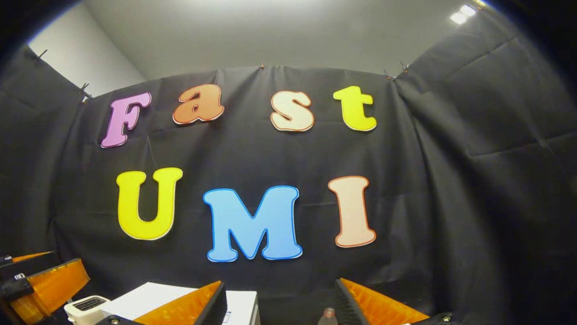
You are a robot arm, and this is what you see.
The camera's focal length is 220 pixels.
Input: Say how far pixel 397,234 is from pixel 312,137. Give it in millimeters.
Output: 582 mm
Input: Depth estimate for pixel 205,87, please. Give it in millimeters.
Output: I'd estimate 866 mm.
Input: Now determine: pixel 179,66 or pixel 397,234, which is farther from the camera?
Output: Farther: pixel 179,66
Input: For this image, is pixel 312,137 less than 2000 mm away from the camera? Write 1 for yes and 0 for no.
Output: 1
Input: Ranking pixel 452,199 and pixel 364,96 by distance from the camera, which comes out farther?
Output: Pixel 364,96.
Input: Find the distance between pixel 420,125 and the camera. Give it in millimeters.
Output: Roughly 838 mm from the viewpoint.
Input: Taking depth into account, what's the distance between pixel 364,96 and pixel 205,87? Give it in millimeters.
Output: I get 761 mm.
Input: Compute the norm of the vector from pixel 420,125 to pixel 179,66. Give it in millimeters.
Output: About 2278 mm.
